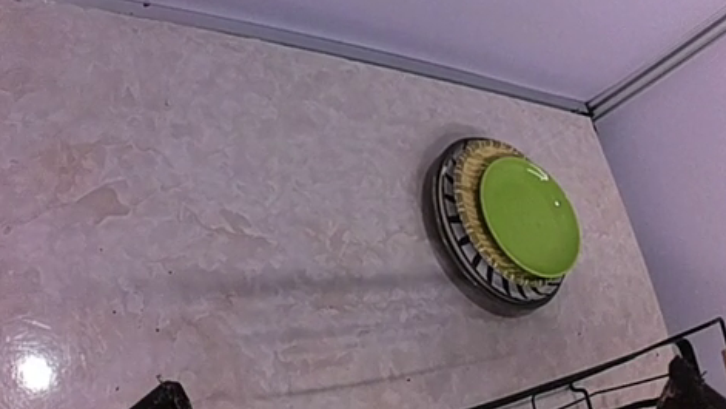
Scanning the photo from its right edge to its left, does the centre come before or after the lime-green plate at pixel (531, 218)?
After.

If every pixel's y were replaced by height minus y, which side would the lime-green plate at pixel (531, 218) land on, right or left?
Right.

